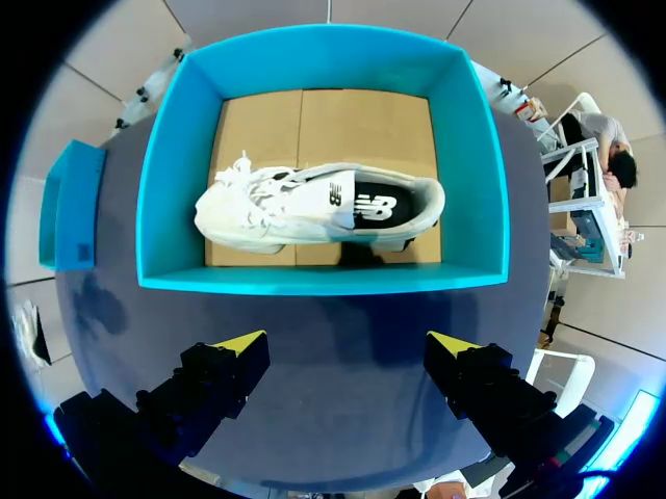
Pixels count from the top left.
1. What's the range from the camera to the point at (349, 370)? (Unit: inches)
12.2
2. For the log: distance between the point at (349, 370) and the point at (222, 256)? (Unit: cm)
25.8
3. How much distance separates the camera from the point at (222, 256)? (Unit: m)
0.282
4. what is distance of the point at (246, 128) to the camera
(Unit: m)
0.274
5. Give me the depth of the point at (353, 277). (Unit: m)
0.193
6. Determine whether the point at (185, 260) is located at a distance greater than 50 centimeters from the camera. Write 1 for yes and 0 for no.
0
